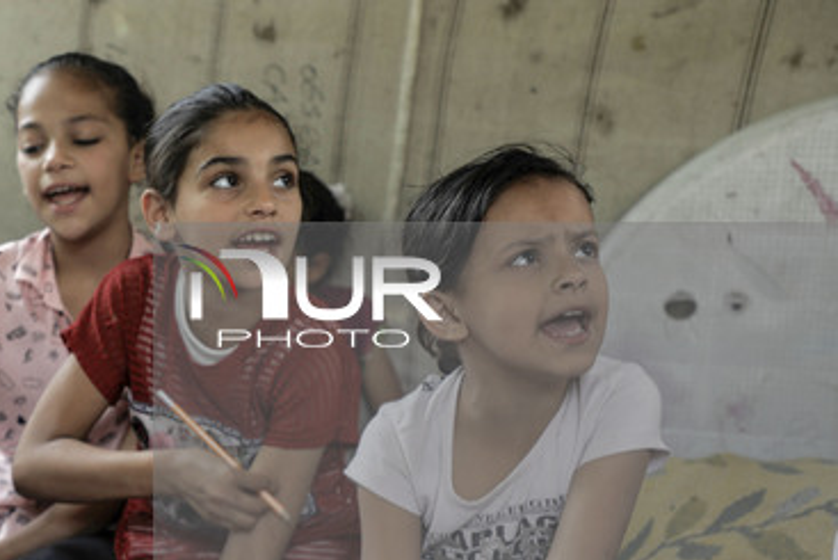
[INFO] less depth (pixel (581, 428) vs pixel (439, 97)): pixel (581, 428)
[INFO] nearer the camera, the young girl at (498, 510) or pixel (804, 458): the young girl at (498, 510)
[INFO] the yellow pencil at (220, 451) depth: 1.99 metres
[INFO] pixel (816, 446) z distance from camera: 2.05 metres
